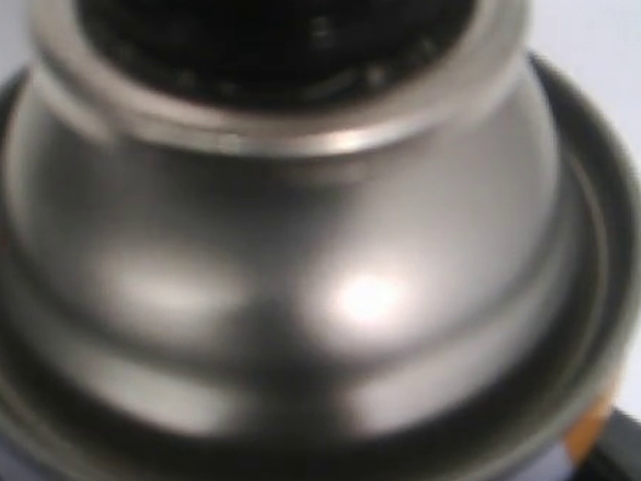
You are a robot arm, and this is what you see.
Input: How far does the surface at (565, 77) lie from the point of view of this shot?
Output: 196 millimetres
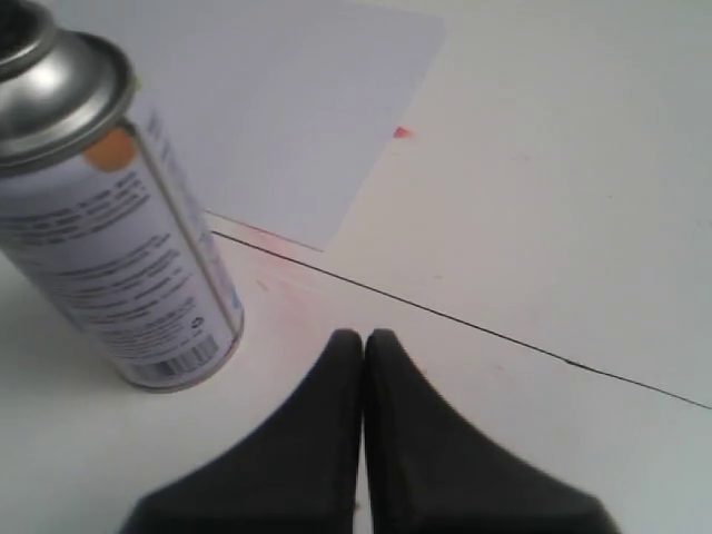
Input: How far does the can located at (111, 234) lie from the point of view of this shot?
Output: 156 millimetres
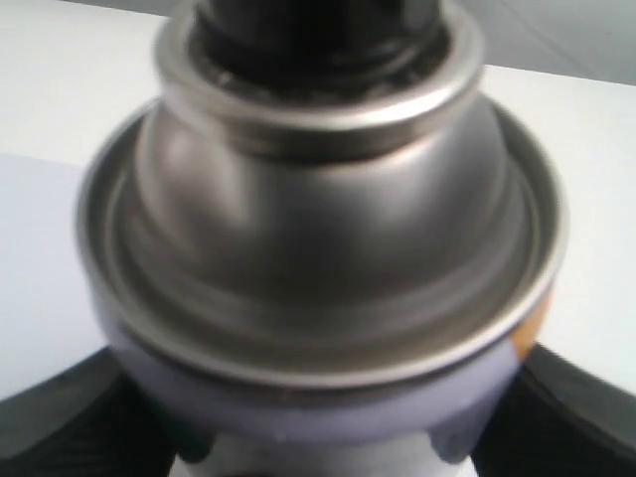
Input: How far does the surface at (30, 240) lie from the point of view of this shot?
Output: 224 millimetres
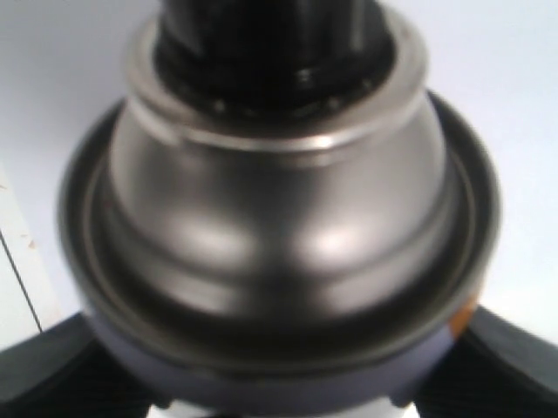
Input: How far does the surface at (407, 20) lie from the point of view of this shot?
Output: 156 millimetres
